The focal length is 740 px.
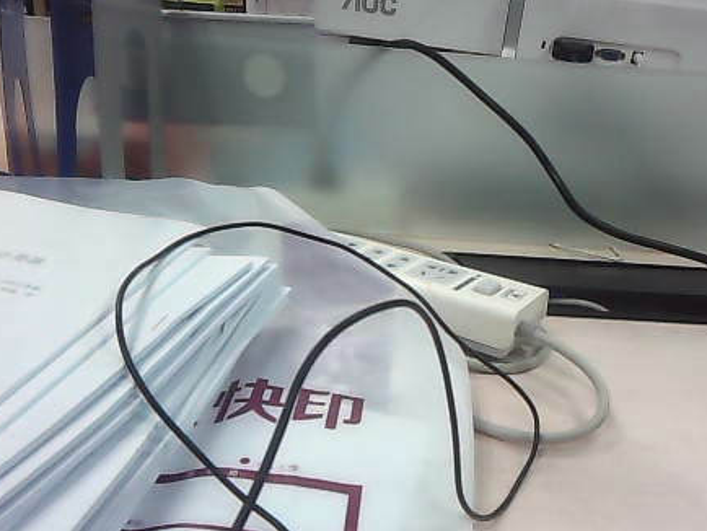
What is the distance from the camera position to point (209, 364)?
0.346 meters

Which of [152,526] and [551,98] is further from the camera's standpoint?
[551,98]

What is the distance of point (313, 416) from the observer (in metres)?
0.357

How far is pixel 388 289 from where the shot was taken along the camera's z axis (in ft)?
1.445

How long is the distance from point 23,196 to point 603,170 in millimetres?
468

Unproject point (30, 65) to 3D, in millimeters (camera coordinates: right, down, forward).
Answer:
(-243, -150, 582)

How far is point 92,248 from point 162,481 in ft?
0.465

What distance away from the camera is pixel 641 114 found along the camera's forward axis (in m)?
0.635

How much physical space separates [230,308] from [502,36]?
537mm

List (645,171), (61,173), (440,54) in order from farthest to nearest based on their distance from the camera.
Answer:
1. (645,171)
2. (440,54)
3. (61,173)

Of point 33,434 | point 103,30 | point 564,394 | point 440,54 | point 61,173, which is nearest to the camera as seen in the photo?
point 33,434

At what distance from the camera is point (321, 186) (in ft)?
2.173

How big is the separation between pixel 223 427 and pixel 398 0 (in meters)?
0.588

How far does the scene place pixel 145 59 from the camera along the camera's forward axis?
1.875 ft

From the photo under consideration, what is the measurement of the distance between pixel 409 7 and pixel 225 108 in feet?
0.913

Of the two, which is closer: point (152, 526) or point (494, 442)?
point (152, 526)

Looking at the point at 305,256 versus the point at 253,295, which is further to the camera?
the point at 305,256

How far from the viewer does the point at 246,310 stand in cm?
37.9

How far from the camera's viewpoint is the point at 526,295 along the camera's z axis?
470 mm

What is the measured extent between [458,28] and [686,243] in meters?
0.323

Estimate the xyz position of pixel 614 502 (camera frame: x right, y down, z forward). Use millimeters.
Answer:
(131, 118, 359)

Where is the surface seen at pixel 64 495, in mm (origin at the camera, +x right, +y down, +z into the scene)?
(-98, 79, 256)

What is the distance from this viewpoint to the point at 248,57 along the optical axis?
0.609 meters
